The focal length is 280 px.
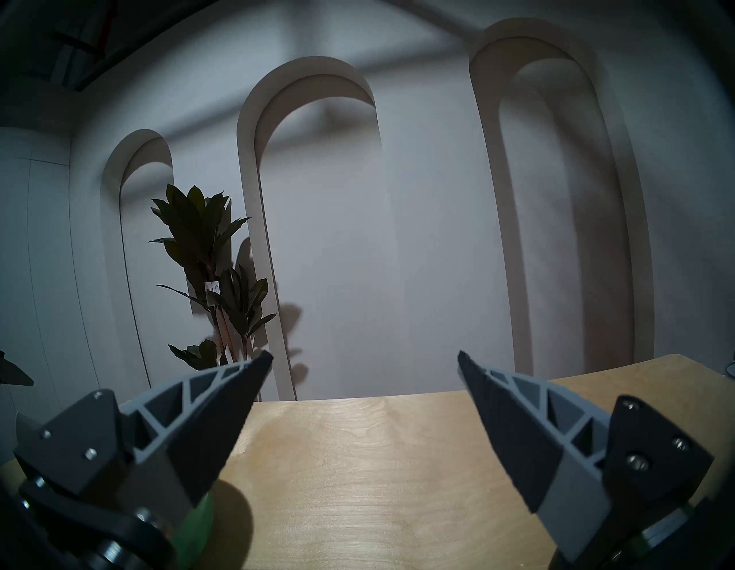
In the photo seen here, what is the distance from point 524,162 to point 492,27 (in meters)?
0.766

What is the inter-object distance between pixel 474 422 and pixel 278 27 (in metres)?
2.101

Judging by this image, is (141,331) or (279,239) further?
(141,331)

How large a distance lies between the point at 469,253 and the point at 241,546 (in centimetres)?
133.3

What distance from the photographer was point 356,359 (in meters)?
1.675

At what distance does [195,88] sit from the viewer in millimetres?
1514

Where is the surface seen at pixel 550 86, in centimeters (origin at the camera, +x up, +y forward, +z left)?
(112.8, 133.1, -105.6)

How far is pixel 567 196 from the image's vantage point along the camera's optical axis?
137.1 cm

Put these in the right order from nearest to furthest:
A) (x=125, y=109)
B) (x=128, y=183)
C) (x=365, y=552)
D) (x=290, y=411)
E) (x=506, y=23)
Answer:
1. (x=365, y=552)
2. (x=290, y=411)
3. (x=506, y=23)
4. (x=125, y=109)
5. (x=128, y=183)

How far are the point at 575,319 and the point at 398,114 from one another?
143.3 cm

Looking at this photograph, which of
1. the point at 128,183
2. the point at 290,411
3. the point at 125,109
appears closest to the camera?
the point at 290,411

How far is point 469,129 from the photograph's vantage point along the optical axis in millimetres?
1273

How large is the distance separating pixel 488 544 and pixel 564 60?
2177 millimetres

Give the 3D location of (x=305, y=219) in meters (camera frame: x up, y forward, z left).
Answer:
(0.398, 1.662, 0.350)

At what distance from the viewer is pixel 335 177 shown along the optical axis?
1.604 metres

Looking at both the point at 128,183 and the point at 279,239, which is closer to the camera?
the point at 279,239

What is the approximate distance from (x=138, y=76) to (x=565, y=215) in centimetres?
299.1

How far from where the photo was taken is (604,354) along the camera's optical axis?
1.381m

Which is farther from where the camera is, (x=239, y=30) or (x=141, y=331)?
(x=141, y=331)

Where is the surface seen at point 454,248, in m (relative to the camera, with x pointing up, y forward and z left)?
(0.176, 1.335, -0.440)

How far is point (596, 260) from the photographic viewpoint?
136.2cm

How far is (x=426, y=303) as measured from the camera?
138.2 cm

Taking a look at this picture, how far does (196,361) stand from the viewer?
1.325m
